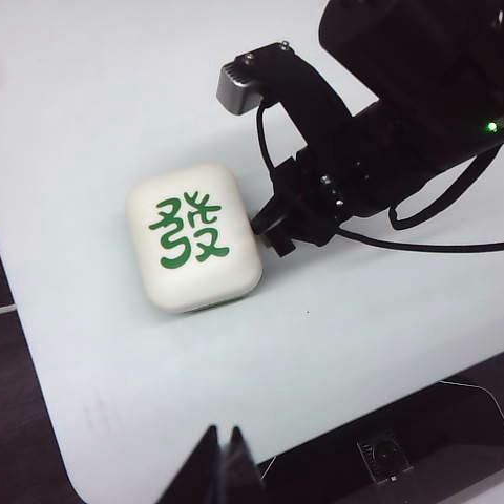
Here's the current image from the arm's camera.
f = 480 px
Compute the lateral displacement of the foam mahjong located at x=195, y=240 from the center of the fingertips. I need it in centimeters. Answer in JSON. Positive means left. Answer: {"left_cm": 4.5}
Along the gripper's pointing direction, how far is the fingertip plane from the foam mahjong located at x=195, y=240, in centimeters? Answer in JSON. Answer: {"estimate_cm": 23.5}
